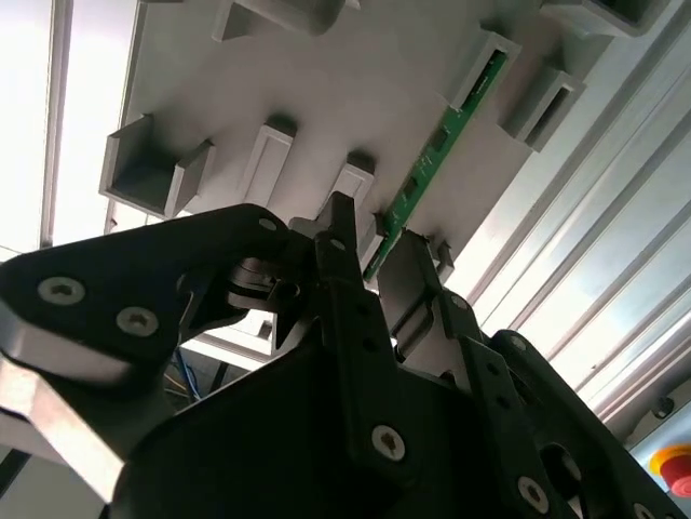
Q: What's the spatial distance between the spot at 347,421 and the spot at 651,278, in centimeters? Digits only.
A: 29.0
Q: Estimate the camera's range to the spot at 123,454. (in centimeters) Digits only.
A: 6.1
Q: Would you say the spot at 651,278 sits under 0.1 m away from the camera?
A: no
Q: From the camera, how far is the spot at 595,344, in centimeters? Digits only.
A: 30.7
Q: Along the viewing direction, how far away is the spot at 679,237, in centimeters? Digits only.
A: 25.9
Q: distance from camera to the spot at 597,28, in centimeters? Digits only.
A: 18.4
